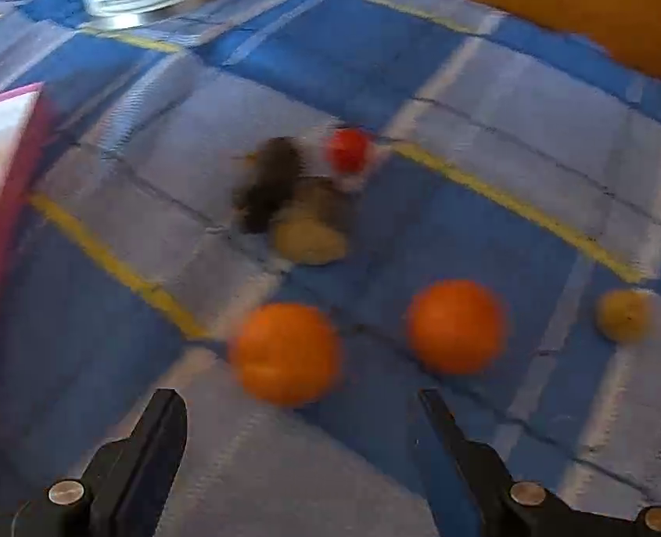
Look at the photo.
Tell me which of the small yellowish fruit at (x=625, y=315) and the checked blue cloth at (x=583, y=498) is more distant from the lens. small yellowish fruit
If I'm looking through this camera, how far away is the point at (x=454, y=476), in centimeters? 8
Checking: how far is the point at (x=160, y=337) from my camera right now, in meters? 0.21
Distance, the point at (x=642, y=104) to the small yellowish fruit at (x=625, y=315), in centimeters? 21
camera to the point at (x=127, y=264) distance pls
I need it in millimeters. 230
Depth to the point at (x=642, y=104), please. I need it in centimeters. 30
